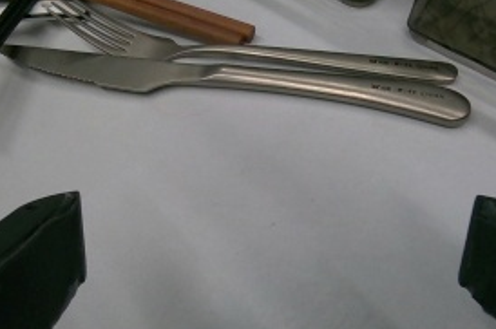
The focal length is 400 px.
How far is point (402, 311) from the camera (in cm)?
11.6
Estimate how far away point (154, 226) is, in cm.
14.2
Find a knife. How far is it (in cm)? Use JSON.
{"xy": [424, 102], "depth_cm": 15.8}
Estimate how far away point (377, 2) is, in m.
0.207
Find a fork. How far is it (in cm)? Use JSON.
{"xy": [113, 37], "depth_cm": 20.6}
